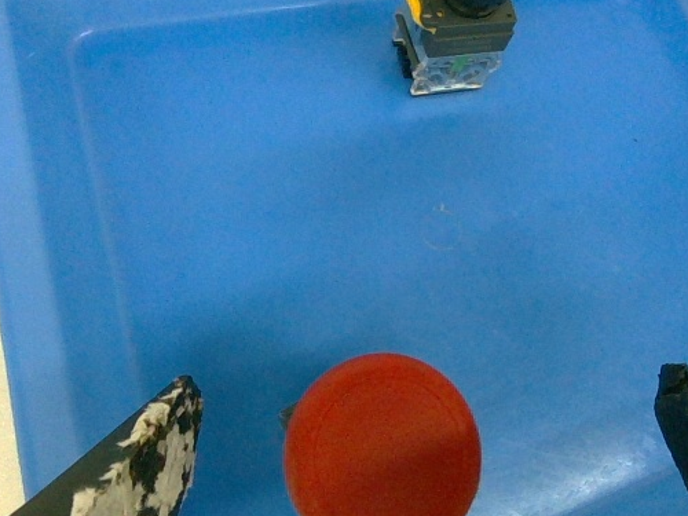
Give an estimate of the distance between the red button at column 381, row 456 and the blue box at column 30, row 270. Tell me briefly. Just about 10.5 cm.
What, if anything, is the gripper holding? Nothing
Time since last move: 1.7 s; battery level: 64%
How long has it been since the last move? 1.7 s
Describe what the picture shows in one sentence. A blue bin seen from above contains a large round button and a small switch-like part near the top edge, with dark gripper fingertips visible at the lower left and right.
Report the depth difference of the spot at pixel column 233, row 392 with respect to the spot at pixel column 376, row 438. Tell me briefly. By about 6.9 cm.
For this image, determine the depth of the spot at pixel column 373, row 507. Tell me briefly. Estimated at 10.1 cm.
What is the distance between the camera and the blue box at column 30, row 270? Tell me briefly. It's about 15.0 cm away.
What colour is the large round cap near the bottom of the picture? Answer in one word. Red
